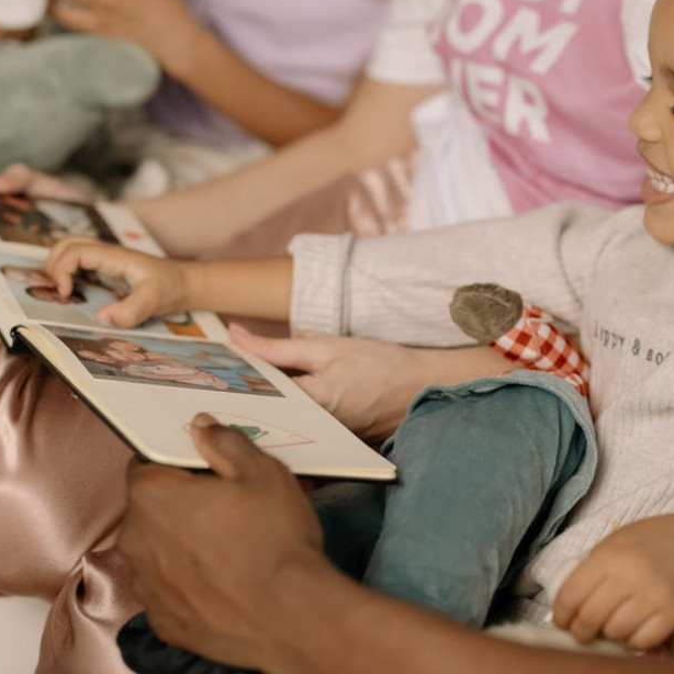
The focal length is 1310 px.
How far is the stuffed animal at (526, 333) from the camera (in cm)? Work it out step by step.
Endpoints: (453, 294), (587, 366)
Actual size ≈ 12.8 cm
Apparent size = √((587 - 453)² + (366 - 294)²) = 152 px
Depth = focal length · actual size / apparent size = 1310 · 12.8 / 152 = 110.3 cm
